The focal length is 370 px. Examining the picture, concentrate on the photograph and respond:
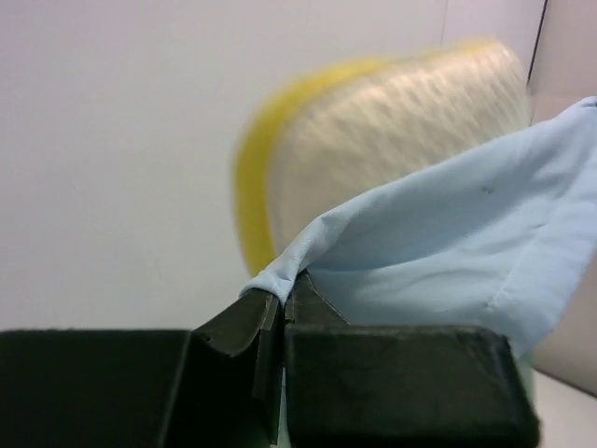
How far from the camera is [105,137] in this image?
1.425ft

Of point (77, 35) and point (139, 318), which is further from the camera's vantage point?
point (139, 318)

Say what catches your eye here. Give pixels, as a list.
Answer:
- light blue pillowcase (437,232)
- pillow (392,130)

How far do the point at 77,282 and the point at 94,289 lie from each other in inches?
0.97

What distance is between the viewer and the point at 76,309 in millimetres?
460

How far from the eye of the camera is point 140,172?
0.478 m

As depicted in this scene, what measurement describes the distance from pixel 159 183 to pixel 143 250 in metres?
0.097

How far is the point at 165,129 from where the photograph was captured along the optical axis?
1.601 ft

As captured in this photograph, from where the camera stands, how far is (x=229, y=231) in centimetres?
62.0

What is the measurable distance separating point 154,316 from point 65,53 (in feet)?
1.189

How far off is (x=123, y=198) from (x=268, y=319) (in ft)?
1.469

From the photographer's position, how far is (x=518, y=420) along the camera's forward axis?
30mm

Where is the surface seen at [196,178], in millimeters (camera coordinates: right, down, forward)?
(-157, -75, 545)

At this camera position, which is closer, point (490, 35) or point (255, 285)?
point (255, 285)

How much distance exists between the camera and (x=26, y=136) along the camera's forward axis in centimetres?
37.7

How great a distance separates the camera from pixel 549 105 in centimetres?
170.2

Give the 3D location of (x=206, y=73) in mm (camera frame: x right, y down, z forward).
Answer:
(-133, -219, 511)

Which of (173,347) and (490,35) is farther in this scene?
(490,35)
